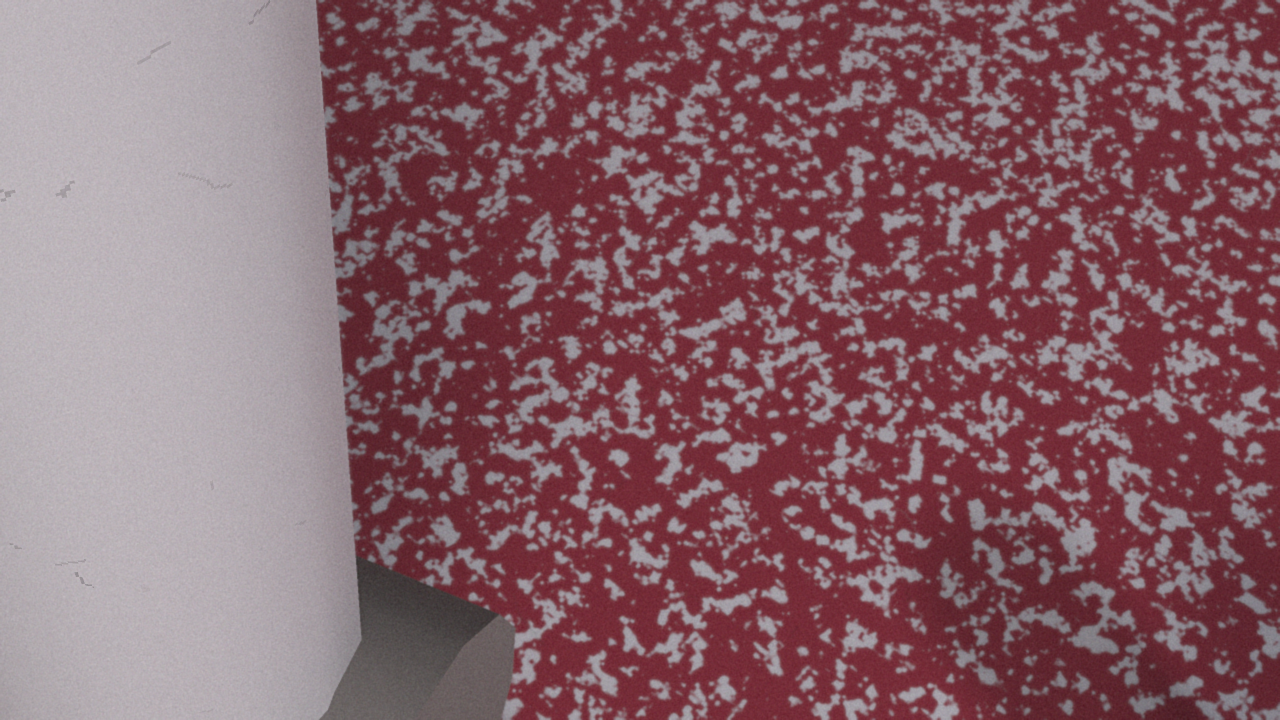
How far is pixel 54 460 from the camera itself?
17.8 cm

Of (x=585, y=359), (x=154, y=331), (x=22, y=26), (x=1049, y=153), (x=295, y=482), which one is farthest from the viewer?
(x=1049, y=153)

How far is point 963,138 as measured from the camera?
0.61 m

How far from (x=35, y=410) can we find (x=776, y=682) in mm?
367

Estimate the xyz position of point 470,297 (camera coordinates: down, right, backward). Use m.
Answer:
(-0.023, -0.061, -0.577)

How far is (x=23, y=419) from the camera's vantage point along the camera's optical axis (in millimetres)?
173

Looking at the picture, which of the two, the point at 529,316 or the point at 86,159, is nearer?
the point at 86,159

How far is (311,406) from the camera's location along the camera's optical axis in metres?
0.21

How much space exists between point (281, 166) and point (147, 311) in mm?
21

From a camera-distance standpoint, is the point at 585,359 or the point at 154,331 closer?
the point at 154,331

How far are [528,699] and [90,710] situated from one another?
29.1 cm

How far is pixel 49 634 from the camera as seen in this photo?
207mm

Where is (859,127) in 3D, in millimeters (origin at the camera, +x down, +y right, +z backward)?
(-90, 85, -617)

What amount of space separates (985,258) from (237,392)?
0.44 meters

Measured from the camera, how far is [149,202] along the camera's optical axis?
0.514ft

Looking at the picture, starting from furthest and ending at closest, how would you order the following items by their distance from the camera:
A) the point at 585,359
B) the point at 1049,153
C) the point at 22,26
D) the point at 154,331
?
the point at 1049,153, the point at 585,359, the point at 154,331, the point at 22,26

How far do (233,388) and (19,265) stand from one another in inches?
1.40

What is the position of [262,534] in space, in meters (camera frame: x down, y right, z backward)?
(0.023, -0.050, -0.210)

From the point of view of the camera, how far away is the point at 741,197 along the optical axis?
600 millimetres

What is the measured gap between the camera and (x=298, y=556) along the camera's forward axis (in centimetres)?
22.1

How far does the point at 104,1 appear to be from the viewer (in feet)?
0.45

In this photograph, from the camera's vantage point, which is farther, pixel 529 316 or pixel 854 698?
pixel 529 316

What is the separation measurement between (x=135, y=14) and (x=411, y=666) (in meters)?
0.15
